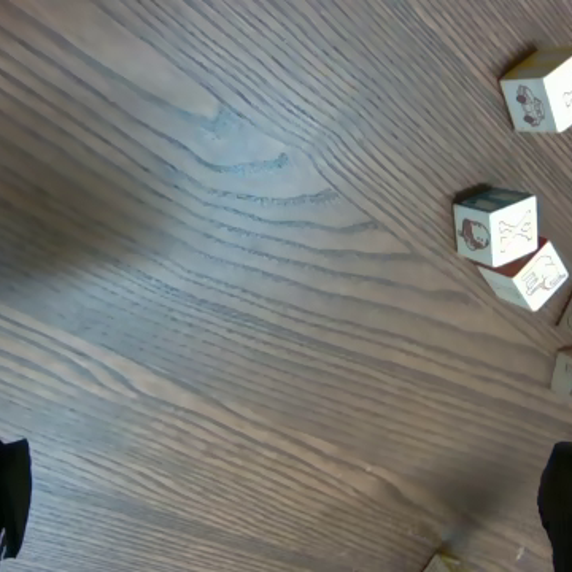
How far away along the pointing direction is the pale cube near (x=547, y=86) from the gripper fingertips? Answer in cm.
Roughly 19.6 cm ahead of the tips.

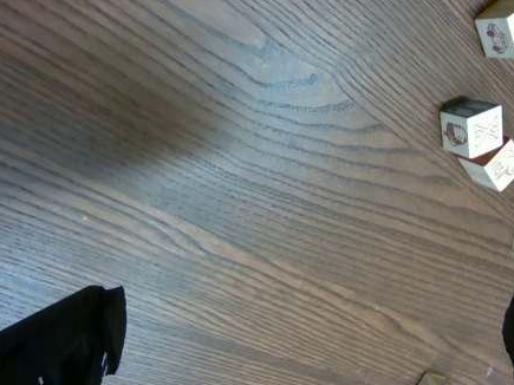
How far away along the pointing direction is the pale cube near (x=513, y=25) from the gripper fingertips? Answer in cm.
Roughly 19.7 cm ahead of the tips.

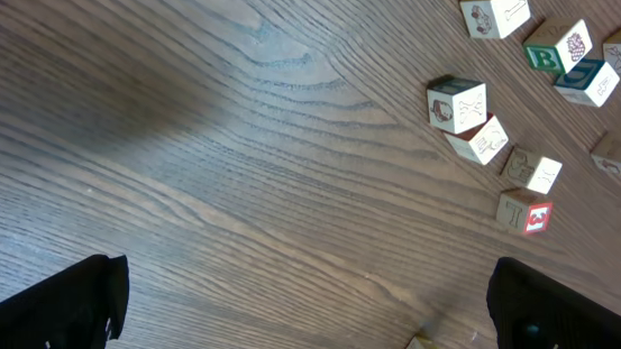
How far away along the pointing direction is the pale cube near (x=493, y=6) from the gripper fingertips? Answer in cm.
Roughly 19.6 cm ahead of the tips.

